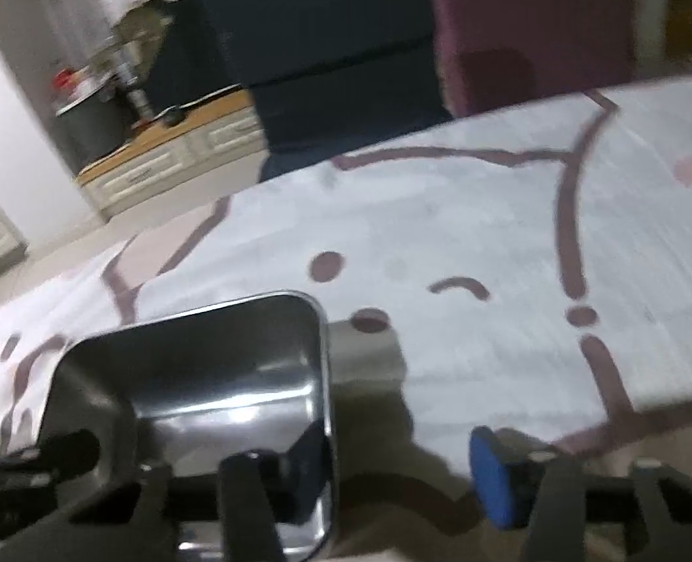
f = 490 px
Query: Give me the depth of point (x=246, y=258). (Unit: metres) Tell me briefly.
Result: I'd estimate 0.290 metres.
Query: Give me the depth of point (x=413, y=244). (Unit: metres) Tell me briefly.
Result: I'd estimate 0.258 metres.
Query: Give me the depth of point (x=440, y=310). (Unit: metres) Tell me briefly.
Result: I'd estimate 0.225 metres.
